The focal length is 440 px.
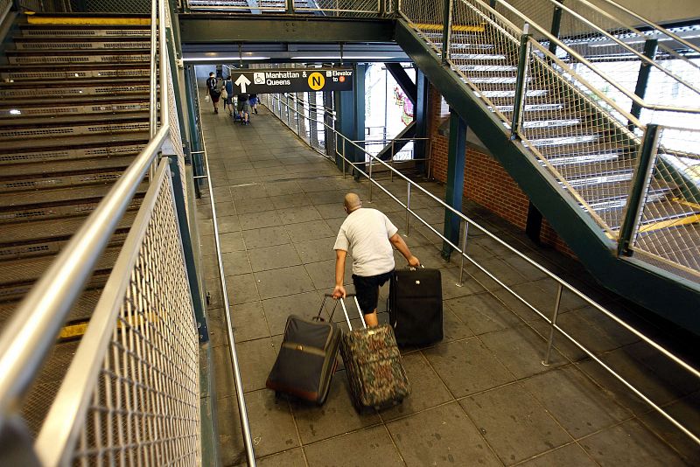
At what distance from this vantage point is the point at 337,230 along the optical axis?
7410mm

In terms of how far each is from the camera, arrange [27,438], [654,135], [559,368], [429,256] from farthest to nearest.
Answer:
[429,256], [559,368], [654,135], [27,438]

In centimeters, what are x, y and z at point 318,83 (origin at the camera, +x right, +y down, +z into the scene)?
(-55, -257, 750)

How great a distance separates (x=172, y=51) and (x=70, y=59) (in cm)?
123

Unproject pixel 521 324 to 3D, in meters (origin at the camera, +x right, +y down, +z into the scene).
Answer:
(1.95, 1.03, 4.97)

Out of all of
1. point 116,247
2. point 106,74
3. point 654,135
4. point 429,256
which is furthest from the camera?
point 429,256

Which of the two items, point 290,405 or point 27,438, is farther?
point 290,405

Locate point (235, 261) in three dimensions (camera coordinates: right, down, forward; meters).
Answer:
(-1.65, 0.41, 6.34)

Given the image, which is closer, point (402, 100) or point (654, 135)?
point (654, 135)

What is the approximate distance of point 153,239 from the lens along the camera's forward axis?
145 cm

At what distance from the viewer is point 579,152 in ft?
15.9

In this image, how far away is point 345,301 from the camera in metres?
5.28

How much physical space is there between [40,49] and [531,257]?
7205 mm

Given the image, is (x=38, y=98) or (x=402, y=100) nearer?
(x=38, y=98)

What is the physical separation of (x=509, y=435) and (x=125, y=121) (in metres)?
4.86

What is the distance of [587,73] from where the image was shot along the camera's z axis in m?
6.05

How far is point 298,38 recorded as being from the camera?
7.29 meters

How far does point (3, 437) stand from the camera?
38 cm

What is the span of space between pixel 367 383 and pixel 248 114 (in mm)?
18261

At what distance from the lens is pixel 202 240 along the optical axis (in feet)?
23.3

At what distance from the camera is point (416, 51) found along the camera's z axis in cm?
673

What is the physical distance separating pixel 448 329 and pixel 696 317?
2345 mm

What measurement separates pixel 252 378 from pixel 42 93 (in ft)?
12.6
